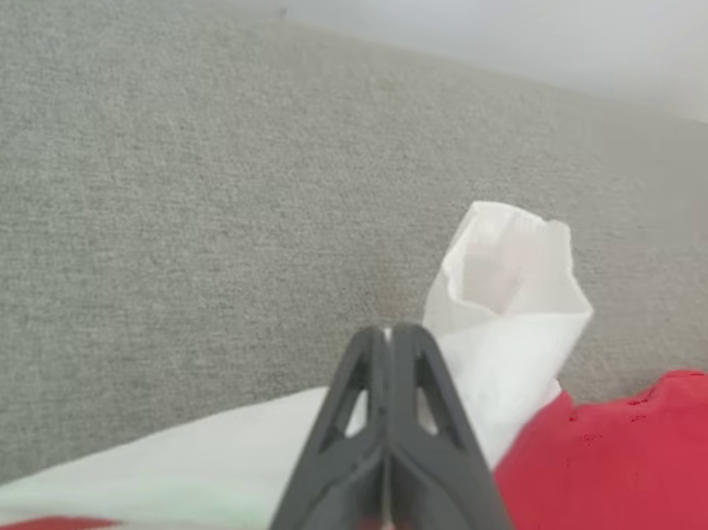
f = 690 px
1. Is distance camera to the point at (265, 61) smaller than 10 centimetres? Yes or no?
No.
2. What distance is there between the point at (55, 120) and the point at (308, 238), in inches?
About 3.1 inches apart.
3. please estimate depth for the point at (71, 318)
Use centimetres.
Looks like 15.9 centimetres.
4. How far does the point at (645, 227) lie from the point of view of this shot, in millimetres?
It's roughly 323 millimetres from the lens.
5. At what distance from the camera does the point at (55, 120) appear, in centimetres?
Close to 19.8 centimetres.
